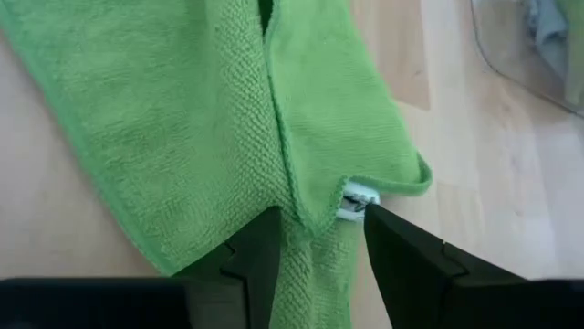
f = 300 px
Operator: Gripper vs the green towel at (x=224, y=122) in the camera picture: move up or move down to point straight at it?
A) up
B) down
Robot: A) up
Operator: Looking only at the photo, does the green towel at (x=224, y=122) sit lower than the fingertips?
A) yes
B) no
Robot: B) no
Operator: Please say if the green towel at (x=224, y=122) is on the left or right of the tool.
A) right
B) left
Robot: B) left
